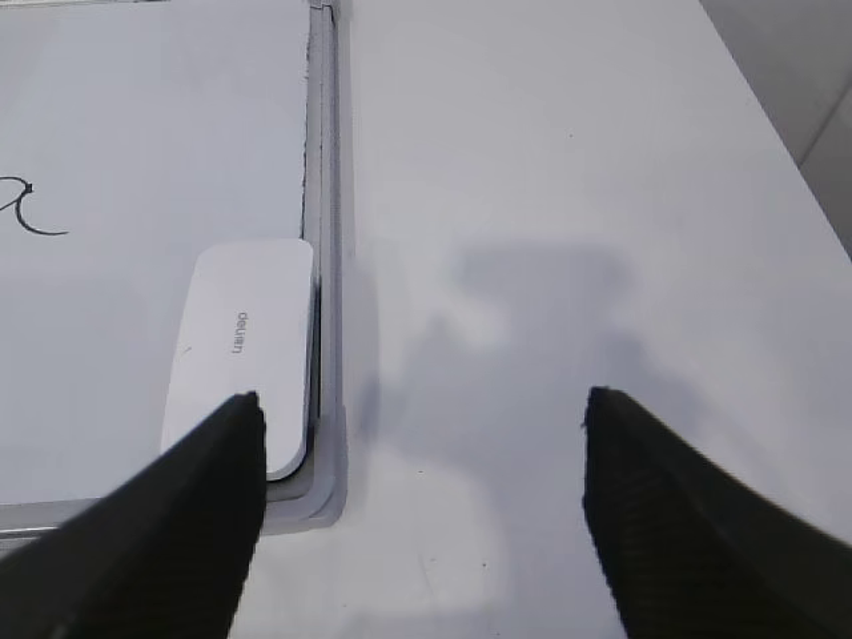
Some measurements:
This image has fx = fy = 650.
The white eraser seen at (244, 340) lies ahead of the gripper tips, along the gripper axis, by 171 millimeters.
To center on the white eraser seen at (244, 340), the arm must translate left.
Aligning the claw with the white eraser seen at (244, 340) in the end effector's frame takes 80 millimeters left and 71 millimeters down.
